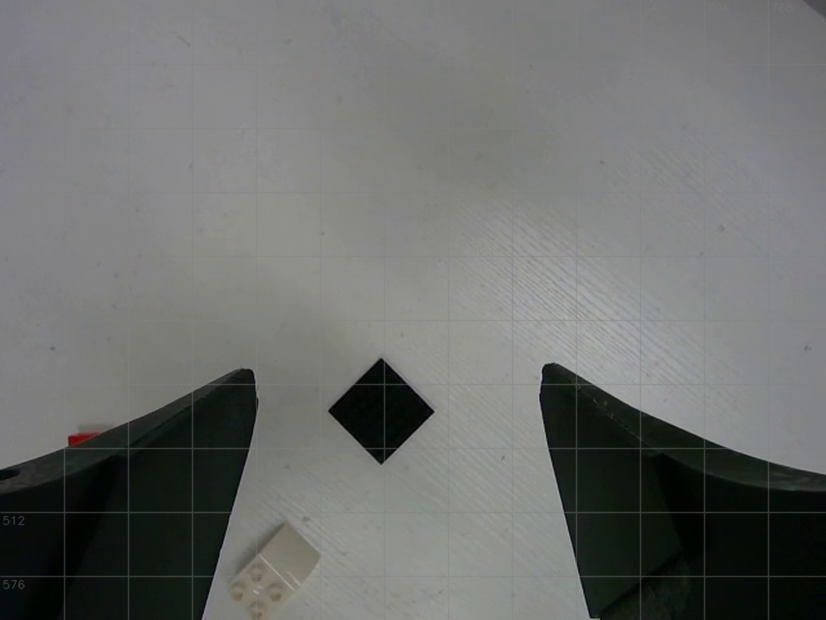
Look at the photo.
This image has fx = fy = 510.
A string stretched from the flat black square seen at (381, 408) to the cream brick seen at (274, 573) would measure 12 cm.
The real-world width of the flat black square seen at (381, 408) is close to 5 cm.
